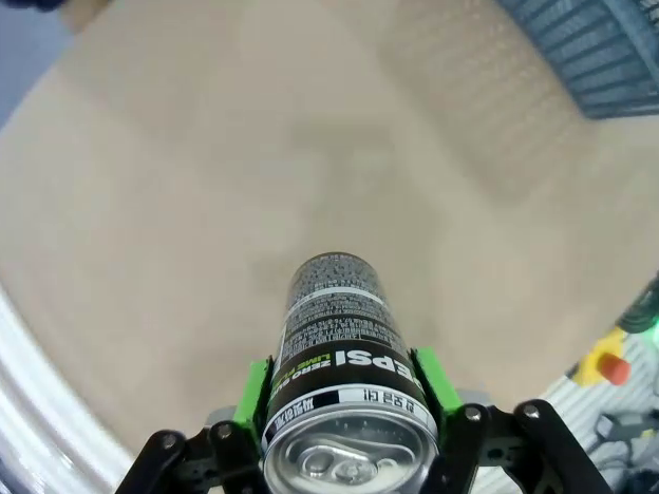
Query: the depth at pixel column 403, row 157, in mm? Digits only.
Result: 311
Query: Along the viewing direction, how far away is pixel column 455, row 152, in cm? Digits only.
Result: 31.2
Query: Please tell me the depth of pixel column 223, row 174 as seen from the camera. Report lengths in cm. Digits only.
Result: 30.9
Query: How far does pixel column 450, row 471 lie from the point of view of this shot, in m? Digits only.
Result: 0.075
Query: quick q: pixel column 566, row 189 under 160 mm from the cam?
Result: No.
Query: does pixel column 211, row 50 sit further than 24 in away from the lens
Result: No.
